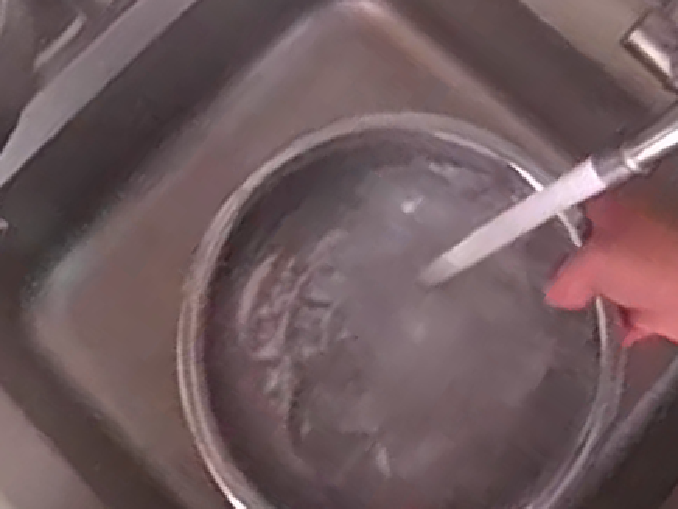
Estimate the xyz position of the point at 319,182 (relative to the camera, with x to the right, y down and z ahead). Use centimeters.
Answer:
(-1.1, -4.2, 63.4)

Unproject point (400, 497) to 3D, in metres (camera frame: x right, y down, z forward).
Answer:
(0.035, 0.135, 0.623)

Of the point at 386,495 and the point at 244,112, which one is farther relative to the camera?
the point at 244,112

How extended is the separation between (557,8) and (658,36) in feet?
0.433

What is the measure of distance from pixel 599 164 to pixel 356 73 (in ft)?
1.329

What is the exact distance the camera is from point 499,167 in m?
0.610

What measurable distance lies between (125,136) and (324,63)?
0.161 meters

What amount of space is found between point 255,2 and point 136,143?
14.0 centimetres

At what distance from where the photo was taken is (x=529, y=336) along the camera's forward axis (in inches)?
24.86

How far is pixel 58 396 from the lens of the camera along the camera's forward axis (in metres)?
0.768

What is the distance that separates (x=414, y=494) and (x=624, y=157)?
0.880 feet

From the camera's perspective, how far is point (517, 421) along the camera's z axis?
2.054 feet

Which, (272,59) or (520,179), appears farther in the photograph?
(272,59)

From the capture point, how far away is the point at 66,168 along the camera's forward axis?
799 millimetres

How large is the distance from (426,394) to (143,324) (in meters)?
0.274

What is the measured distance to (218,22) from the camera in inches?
31.73

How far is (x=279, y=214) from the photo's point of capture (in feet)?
2.086

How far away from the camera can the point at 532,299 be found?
0.632 metres

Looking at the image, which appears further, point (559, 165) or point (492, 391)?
point (559, 165)

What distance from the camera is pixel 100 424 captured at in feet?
2.548

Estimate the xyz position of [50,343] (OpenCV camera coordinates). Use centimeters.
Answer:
(-20.6, 6.3, 78.7)
